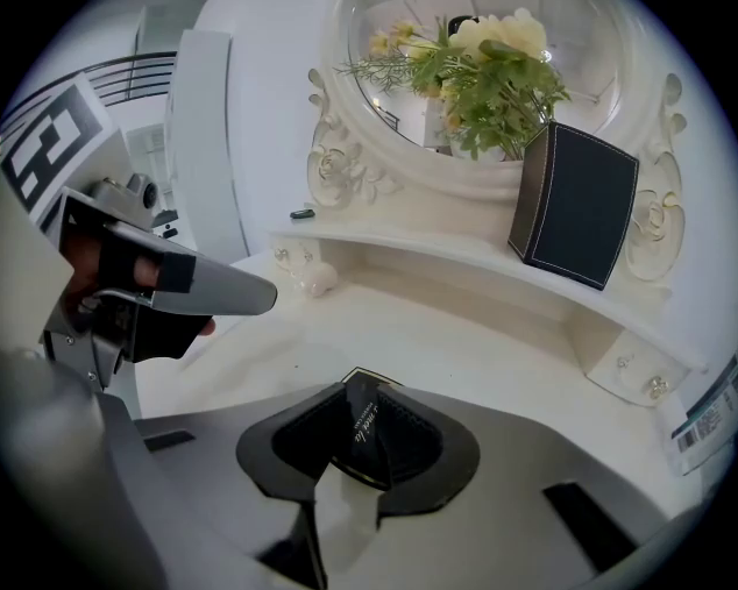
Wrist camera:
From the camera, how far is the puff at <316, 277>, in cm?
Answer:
23.9 centimetres or so.
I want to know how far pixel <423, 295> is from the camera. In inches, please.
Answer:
Estimated at 9.8 inches.
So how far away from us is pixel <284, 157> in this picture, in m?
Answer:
Its depth is about 0.402 metres.
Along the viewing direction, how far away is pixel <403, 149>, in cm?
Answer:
Roughly 21.1 centimetres from the viewpoint.
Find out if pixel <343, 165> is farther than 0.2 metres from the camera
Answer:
yes
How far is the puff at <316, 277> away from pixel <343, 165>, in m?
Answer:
~0.218 metres
